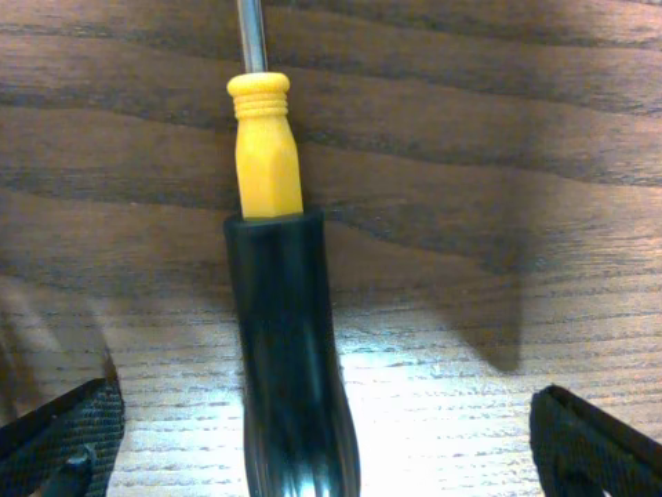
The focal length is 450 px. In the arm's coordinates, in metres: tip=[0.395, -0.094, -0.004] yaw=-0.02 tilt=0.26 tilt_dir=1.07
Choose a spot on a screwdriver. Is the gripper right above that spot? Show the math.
Screwdriver: at (299, 435)
Spot straight below the gripper: (324, 407)
Error right in the picture ≈ -0.006 m
Error up in the picture ≈ 0.002 m
Picture right, in the arm's axes = (cos(yaw), sin(yaw)) = (cos(-0.02), sin(-0.02)) = (1.000, -0.020)
Picture up, in the arm's axes = (-sin(yaw), cos(yaw)) = (0.020, 1.000)
Move = error right × picture right + error up × picture up = -0.006 × (1.000, -0.020) + 0.002 × (0.020, 1.000) = (-0.006, 0.002) m
Target = tip + move = (0.395, -0.094) + (-0.006, 0.002) = (0.389, -0.092) m
Length of the move = √((-0.006)² + 0.002²) = 0.006 m
Lined up (within 0.02 m)? 0.006 < 0.02, so yes
